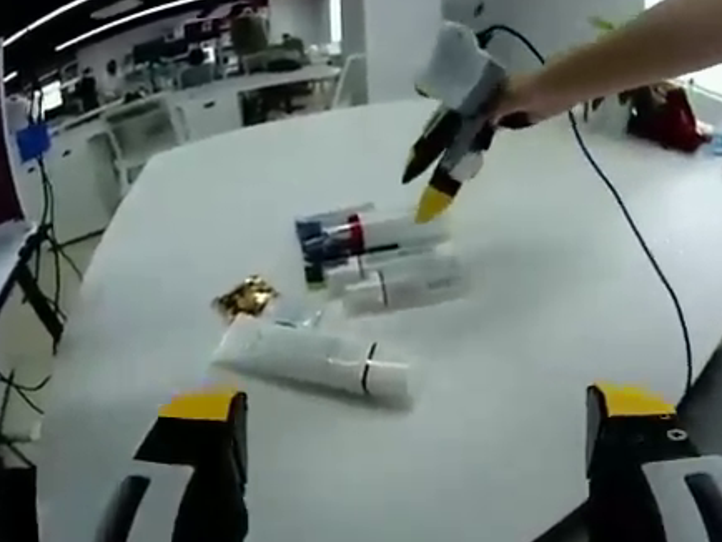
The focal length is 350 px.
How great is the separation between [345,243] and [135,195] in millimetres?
606

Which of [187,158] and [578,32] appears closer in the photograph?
[187,158]

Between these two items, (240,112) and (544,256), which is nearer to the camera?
(544,256)

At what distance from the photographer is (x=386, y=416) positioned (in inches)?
10.20

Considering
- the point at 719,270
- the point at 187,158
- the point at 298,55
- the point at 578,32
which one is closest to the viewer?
the point at 719,270

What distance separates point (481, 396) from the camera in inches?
10.23

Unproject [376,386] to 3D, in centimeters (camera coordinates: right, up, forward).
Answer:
(1.0, -8.8, 25.9)

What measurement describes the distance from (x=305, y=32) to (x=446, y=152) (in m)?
5.304

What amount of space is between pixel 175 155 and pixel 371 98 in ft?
7.242

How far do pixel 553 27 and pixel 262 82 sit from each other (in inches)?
93.10

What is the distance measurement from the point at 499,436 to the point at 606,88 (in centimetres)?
31.9

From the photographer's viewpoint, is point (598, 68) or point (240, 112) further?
point (240, 112)

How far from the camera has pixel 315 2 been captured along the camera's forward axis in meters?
4.198

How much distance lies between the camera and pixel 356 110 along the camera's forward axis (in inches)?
42.59

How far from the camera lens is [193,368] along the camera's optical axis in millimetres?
312

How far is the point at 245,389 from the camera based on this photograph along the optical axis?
0.291 meters

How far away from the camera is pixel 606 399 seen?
0.086 m

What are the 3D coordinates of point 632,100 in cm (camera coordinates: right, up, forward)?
(77.0, 47.9, 69.6)

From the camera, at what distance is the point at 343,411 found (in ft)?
0.878

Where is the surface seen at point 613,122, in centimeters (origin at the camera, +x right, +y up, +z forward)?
(73.1, 42.7, 76.9)

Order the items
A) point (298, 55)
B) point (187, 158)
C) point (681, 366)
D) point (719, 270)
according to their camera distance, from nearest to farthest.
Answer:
point (681, 366) < point (719, 270) < point (187, 158) < point (298, 55)

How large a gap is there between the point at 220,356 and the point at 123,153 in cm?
191.4

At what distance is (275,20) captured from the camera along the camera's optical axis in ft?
13.506
